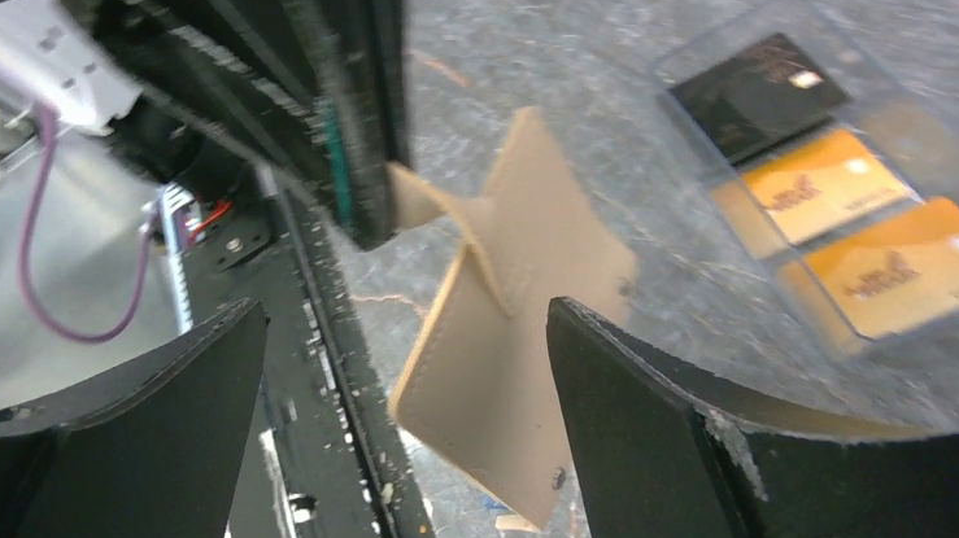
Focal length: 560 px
Could you tell me the width of the black card located at [763, 96]? (Unit: centimeters) Just the number.
7.7

Along the viewing direction, how far away is the tan leather located at [537, 254]? (Unit: centimeters) Just the number.
16.8

How far away from the viewer does the black card located at [763, 96] sit? (Unit: centimeters) Just the number.
34.4

